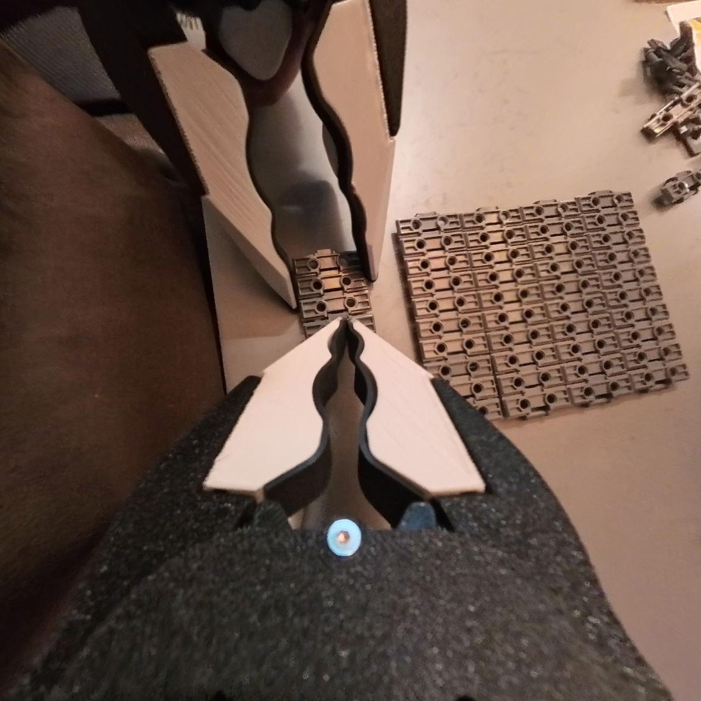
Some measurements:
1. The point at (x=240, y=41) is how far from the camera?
11.1 centimeters.
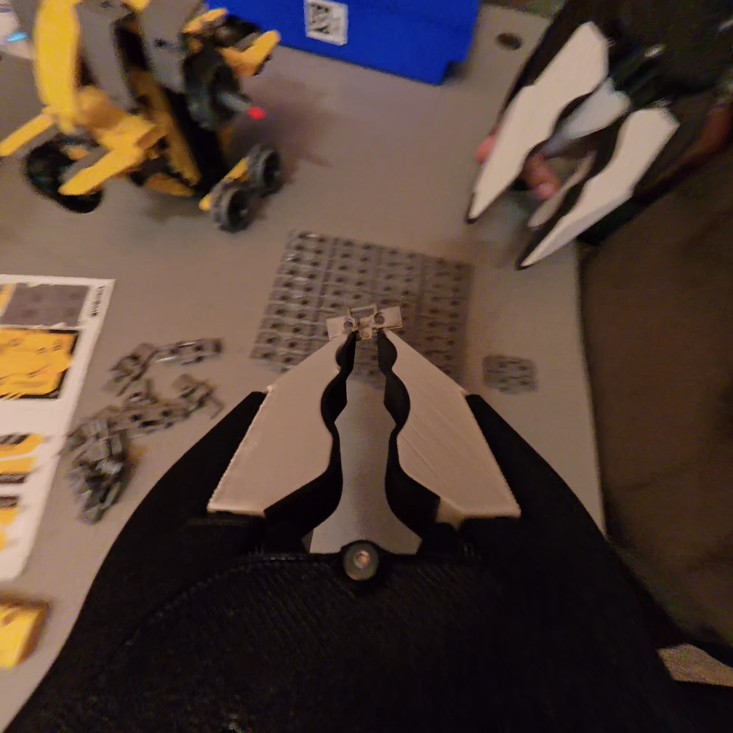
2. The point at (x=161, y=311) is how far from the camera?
22.9 centimeters.
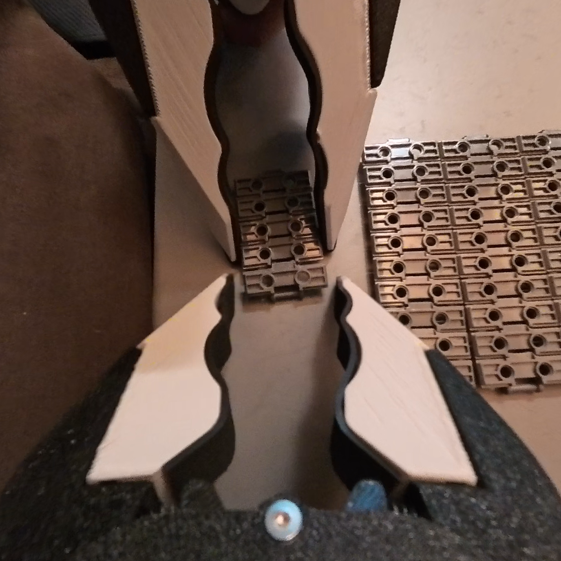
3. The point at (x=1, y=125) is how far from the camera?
15.1 centimeters.
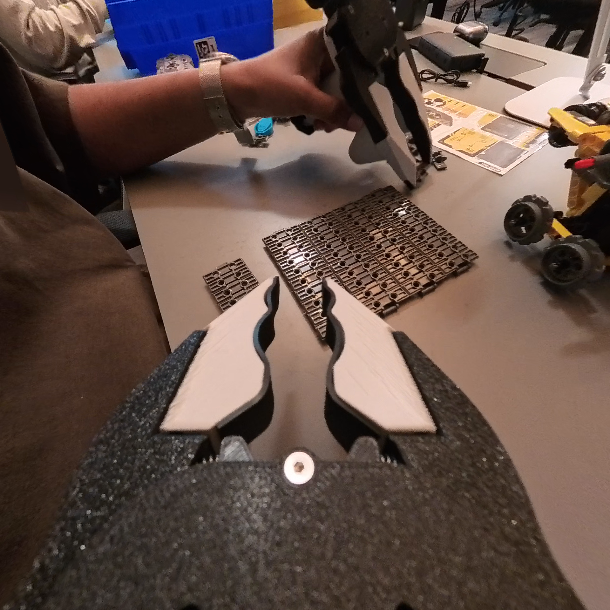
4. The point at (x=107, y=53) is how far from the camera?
63.1 centimeters.
